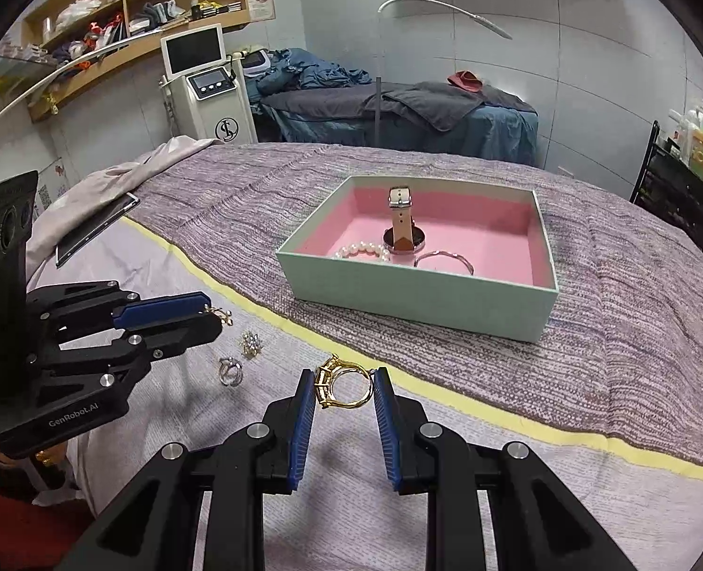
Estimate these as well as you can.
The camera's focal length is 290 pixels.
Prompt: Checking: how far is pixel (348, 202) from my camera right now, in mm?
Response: 308 millimeters

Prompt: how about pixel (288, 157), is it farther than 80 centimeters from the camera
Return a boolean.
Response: False

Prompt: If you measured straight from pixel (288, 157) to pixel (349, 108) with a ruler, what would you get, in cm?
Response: 67.0 centimeters

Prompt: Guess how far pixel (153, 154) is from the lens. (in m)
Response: 0.738 meters

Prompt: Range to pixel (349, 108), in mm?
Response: 999 millimeters

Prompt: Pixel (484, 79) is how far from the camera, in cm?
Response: 107.0 centimeters

